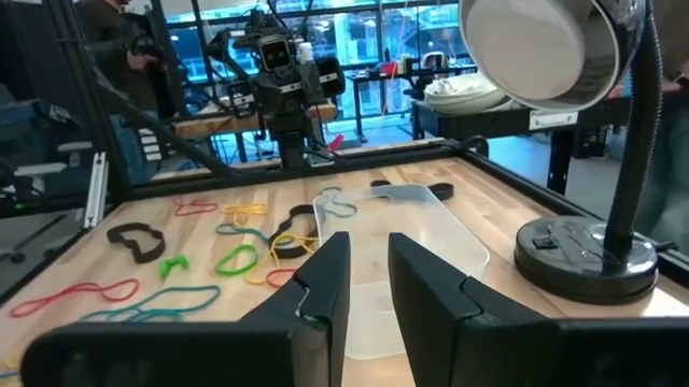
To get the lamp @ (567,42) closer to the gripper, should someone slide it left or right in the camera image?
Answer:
Left.
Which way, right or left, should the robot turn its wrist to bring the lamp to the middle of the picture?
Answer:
Right.
